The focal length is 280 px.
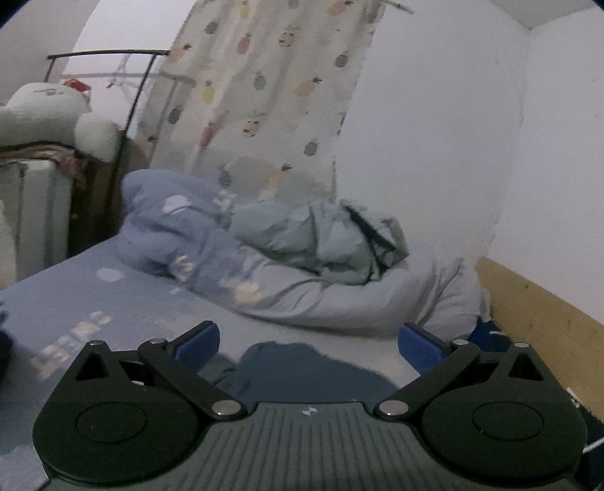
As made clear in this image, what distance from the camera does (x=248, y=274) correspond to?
2.649ft

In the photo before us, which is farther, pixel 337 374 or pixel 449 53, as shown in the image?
pixel 449 53

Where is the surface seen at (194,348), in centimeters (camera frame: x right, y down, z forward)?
(-4.9, 3.9, 10.4)

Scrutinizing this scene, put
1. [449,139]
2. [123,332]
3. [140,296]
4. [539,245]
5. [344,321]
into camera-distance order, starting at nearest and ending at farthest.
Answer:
[123,332] < [140,296] < [344,321] < [539,245] < [449,139]

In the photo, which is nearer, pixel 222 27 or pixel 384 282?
pixel 384 282

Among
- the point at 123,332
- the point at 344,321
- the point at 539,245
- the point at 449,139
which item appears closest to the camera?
the point at 123,332

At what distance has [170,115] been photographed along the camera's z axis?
1.185 meters

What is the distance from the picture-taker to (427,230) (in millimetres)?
1403

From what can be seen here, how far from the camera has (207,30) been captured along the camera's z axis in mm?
1051

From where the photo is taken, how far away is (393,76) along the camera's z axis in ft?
3.806

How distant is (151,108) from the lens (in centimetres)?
116.2

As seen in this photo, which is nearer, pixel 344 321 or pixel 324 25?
pixel 344 321

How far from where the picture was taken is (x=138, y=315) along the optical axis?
601 millimetres

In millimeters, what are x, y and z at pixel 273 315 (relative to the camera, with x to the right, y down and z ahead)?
(-111, 175, 795)

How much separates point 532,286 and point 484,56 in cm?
130.1

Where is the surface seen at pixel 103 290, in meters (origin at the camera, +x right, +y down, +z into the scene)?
(-0.588, 0.101, 0.624)

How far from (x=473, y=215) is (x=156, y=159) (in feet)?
5.751

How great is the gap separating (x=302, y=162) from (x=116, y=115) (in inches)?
43.29

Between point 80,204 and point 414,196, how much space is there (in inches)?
64.07

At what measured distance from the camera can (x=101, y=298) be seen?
23.10 inches

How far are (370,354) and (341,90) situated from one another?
1.175m

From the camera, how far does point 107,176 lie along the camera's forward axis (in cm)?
104.7

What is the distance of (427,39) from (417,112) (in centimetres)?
46.8
